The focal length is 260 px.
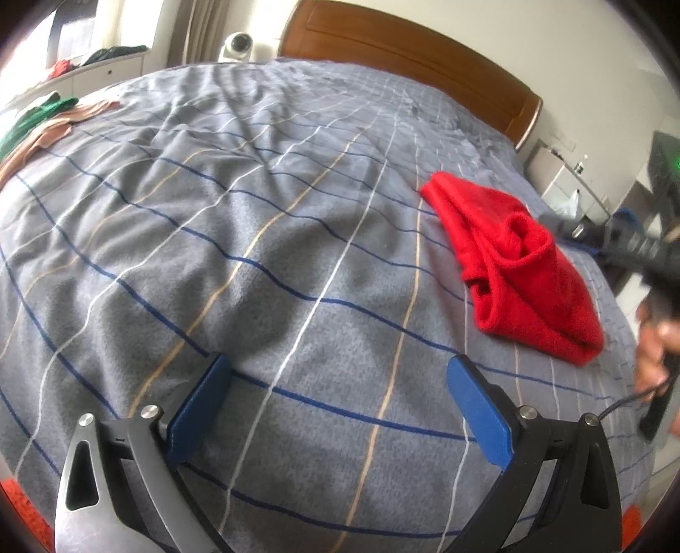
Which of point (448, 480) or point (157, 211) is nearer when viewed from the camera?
point (448, 480)

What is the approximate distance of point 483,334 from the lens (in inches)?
6.00

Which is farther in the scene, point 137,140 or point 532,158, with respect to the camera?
point 532,158

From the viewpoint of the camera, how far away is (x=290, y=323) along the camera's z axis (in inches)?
4.58

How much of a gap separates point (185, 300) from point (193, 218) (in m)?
0.060

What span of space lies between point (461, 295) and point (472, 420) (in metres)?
0.109

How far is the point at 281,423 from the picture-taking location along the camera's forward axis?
0.088 metres

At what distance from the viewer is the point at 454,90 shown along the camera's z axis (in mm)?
1178

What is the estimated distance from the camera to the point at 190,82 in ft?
1.149

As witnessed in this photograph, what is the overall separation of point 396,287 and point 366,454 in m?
0.094

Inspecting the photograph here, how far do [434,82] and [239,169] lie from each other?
1640 mm

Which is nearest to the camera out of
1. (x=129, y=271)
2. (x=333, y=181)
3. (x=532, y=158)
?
(x=129, y=271)

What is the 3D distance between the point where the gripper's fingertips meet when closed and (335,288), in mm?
32

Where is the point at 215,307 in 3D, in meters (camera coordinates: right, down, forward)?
(-0.053, 0.012, 0.106)

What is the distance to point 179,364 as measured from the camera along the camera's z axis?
0.087 m

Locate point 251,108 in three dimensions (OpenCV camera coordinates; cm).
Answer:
(-12.6, -25.2, 30.8)

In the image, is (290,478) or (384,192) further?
(384,192)

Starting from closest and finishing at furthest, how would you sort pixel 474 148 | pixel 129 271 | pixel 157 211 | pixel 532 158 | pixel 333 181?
pixel 129 271, pixel 157 211, pixel 333 181, pixel 474 148, pixel 532 158

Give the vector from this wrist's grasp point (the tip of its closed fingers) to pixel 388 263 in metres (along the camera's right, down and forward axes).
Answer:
(0.032, -0.046, 0.034)

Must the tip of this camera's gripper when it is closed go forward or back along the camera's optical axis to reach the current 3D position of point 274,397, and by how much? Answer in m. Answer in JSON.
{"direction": "back", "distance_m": 0.037}

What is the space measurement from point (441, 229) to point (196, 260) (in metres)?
0.202

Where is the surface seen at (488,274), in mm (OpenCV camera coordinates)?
(110, -5, 168)

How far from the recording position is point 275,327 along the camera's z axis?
11.2 centimetres

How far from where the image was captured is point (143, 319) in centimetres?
9.1

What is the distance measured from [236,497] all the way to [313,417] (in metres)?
0.046

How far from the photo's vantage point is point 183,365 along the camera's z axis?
0.087 metres

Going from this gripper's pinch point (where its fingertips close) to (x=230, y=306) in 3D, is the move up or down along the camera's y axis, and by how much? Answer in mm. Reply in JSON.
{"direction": "up", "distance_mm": 24}
